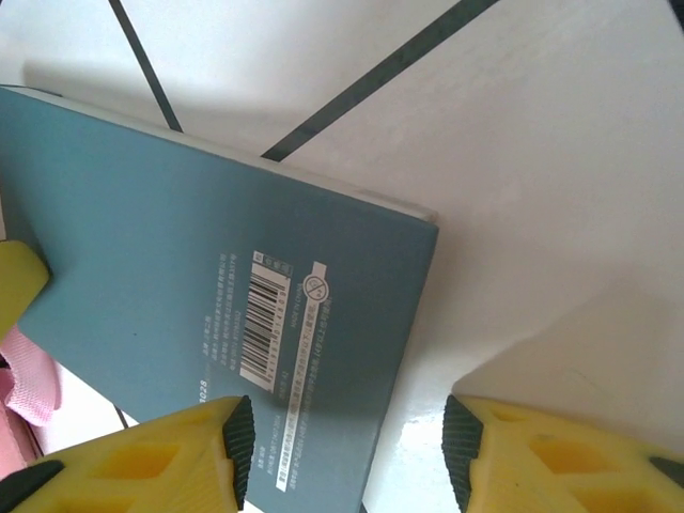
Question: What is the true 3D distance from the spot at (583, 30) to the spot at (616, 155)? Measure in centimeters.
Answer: 1.9 cm

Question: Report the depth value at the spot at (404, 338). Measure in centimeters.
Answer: 8.0 cm

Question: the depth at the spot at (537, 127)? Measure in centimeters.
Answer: 6.9 cm

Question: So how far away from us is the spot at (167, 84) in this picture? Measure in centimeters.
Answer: 10.9 cm

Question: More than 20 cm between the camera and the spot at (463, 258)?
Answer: no

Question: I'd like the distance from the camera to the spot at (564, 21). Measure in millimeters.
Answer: 63 mm

